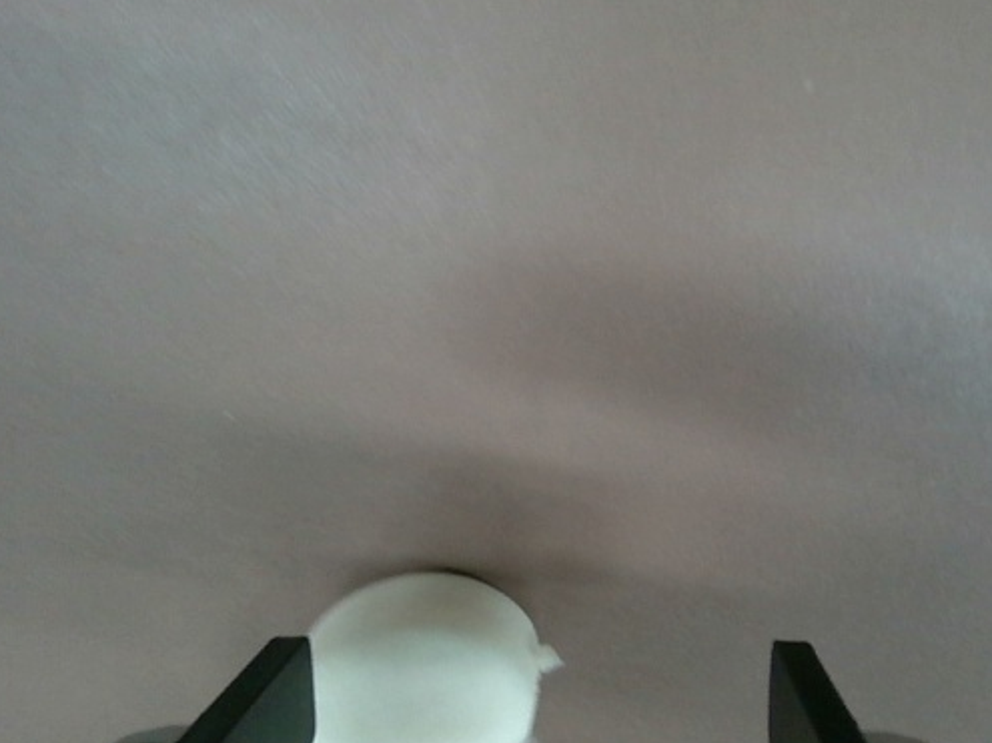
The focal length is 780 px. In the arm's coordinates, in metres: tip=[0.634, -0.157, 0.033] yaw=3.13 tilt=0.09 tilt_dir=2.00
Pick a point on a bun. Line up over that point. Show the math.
Bun: pixel (423, 695)
Spot straight below the gripper: (542, 636)
Offset right in the picture ≈ -0.025 m
Offset up in the picture ≈ -0.004 m
Picture right, in the arm's axes = (cos(yaw), sin(yaw)) = (cos(3.13), sin(3.13)) = (-1.000, 0.012)
Picture up, in the arm's axes = (-sin(yaw), cos(yaw)) = (-0.012, -1.000)
Move = offset right × picture right + offset up × picture up = -0.025 × (-1.000, 0.012) + (-0.004) × (-0.012, -1.000) = (0.025, 0.004) m
Target = tip + move = (0.634, -0.157) + (0.025, 0.004) = (0.659, -0.153) m
Length of the move = √(0.025² + 0.004²) = 0.025 m
Lined up already (within 0.02 m)? 0.025 ≥ 0.02, so no
